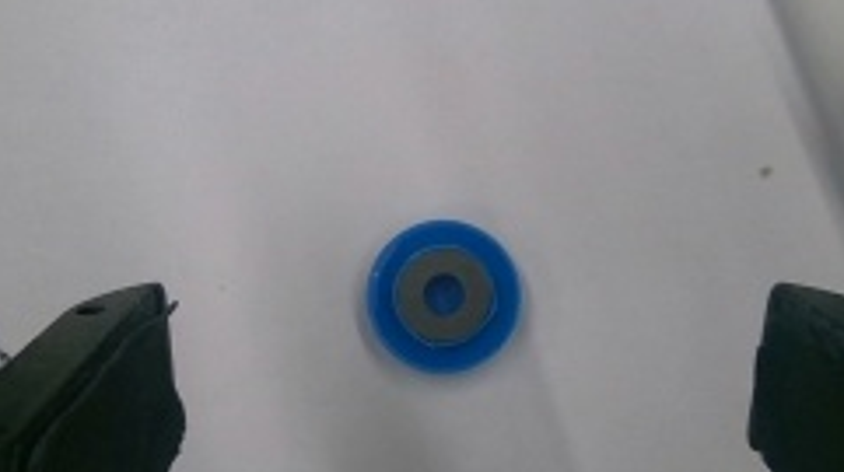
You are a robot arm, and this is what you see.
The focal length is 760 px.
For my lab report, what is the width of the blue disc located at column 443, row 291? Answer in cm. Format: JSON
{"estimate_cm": 2.9}
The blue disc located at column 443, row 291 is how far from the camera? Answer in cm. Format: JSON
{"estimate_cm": 14.7}
